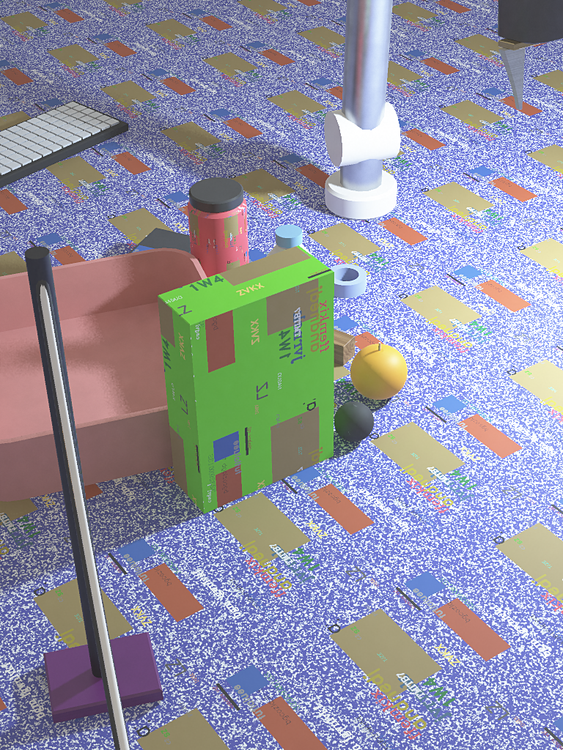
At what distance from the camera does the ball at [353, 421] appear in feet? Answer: 4.4 feet
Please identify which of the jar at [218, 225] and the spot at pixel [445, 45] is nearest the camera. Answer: The jar at [218, 225]
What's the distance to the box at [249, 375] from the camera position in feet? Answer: 4.1 feet
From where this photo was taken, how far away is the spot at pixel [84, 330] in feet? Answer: 5.1 feet
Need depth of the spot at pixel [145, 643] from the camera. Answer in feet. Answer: 3.7 feet
